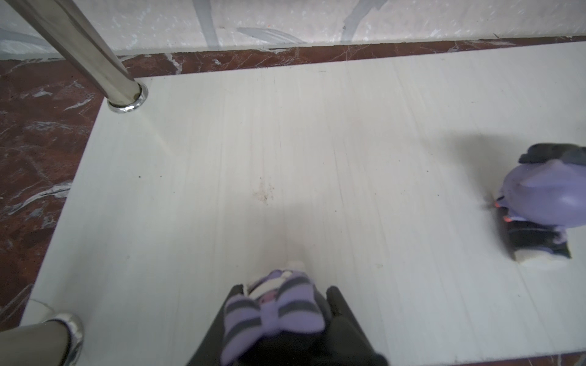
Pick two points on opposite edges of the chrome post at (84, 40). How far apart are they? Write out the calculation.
Real size ≈ 2.5 cm
Endpoints: (66, 58), (95, 30)
Apparent size = √((95 - 66)² + (58 - 30)²) = 40 px
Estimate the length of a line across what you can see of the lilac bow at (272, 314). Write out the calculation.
Real size ≈ 2.9 cm
Endpoints: (224, 332), (314, 300)
Apparent size = √((314 - 224)² + (332 - 300)²) = 96 px
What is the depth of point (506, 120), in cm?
14.9
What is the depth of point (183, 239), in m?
0.12
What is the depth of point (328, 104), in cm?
15.9
